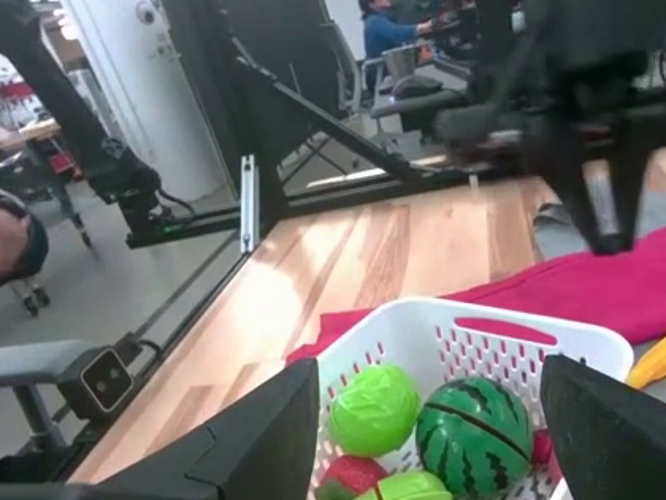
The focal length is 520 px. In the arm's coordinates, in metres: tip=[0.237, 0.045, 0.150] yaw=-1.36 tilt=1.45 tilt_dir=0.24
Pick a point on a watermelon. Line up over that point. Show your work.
Watermelon: pixel (473, 435)
Spot straight below the gripper: below the image
Offset right in the image ~ 0.010 m
Offset up in the image ~ 0.103 m
Image right, in the arm's axes = (cos(yaw), sin(yaw)) = (cos(-1.36), sin(-1.36)) = (0.209, -0.978)
Image up, in the arm's axes = (-sin(yaw), cos(yaw)) = (0.978, 0.209)
Move = offset right * image right + offset up * image up = 0.010 * (0.209, -0.978) + 0.103 * (0.978, 0.209) = (0.103, 0.012) m
New position = tip + move = (0.237, 0.045) + (0.103, 0.012) = (0.340, 0.057) m
Distance to move = sqrt(0.103**2 + 0.012**2) = 0.104 m
Lined up to begin with (within 0.02 m)? 0.104 >= 0.02, so no
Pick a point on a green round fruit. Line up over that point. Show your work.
Green round fruit: pixel (373, 407)
Spot straight below the gripper: below the image
Offset right in the image ~ -0.038 m
Offset up in the image ~ 0.119 m
Image right, in the arm's axes = (cos(yaw), sin(yaw)) = (cos(-1.36), sin(-1.36)) = (0.209, -0.978)
Image up, in the arm's axes = (-sin(yaw), cos(yaw)) = (0.978, 0.209)
Move = offset right * image right + offset up * image up = -0.038 * (0.209, -0.978) + 0.119 * (0.978, 0.209) = (0.108, 0.062) m
New position = tip + move = (0.237, 0.045) + (0.108, 0.062) = (0.345, 0.107) m
Distance to move = sqrt(0.108**2 + 0.062**2) = 0.125 m
Lined up to begin with (within 0.02 m)? 0.125 >= 0.02, so no
